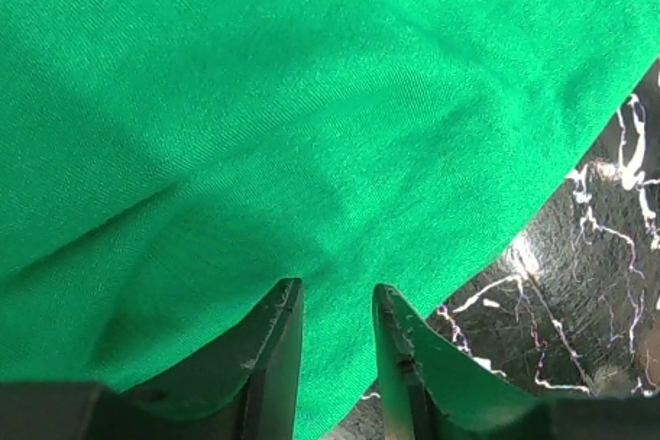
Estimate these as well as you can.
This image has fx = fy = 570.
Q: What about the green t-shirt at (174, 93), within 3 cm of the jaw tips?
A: no
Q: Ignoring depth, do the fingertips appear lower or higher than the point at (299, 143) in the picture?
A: lower
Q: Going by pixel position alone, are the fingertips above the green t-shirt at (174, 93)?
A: no
